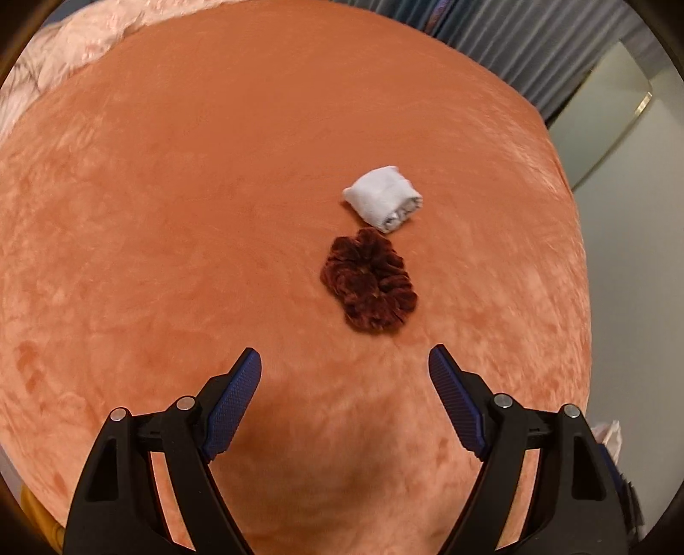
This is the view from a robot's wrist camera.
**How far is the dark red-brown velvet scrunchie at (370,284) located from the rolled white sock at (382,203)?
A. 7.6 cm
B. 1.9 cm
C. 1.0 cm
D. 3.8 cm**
A. 7.6 cm

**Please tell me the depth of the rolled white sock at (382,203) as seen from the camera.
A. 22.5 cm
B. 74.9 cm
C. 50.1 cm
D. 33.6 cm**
A. 22.5 cm

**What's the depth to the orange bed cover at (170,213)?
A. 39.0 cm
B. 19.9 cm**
B. 19.9 cm

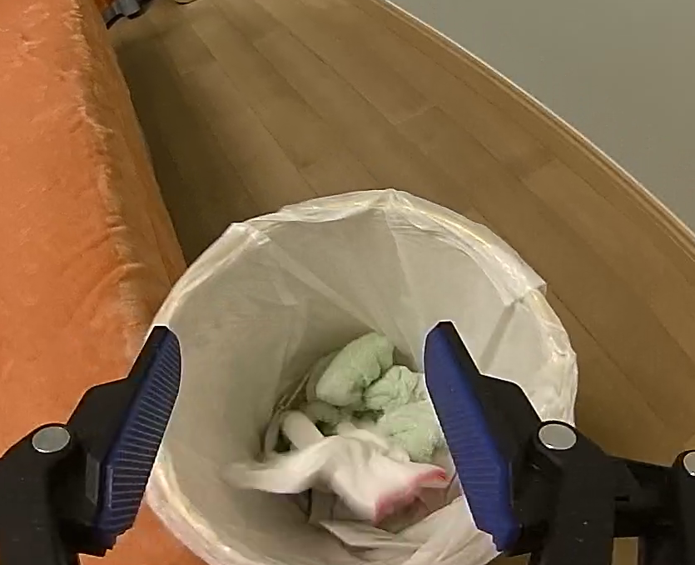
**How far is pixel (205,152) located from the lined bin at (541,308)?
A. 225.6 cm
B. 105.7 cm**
B. 105.7 cm

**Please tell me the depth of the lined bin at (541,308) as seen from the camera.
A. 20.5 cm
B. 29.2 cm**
B. 29.2 cm

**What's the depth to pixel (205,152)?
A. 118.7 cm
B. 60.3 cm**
A. 118.7 cm

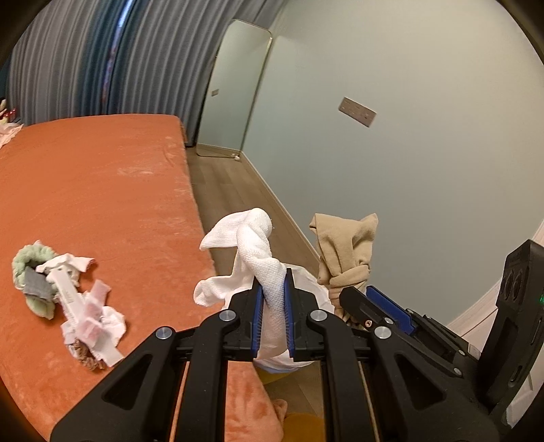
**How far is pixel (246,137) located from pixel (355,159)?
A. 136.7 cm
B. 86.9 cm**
A. 136.7 cm

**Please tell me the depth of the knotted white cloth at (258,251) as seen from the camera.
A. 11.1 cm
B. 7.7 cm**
A. 11.1 cm

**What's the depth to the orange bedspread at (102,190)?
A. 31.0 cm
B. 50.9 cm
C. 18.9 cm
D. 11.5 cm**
B. 50.9 cm

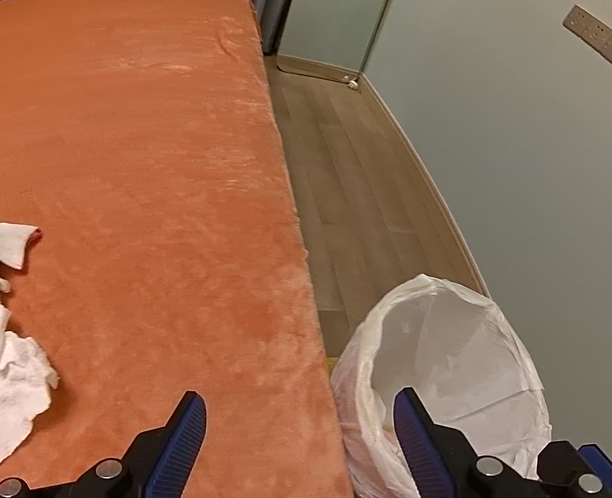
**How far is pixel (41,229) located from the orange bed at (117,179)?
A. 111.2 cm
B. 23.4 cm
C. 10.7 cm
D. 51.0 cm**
C. 10.7 cm

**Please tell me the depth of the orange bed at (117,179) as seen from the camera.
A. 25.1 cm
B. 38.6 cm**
B. 38.6 cm

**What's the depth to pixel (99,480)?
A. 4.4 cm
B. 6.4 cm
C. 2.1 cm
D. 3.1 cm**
B. 6.4 cm

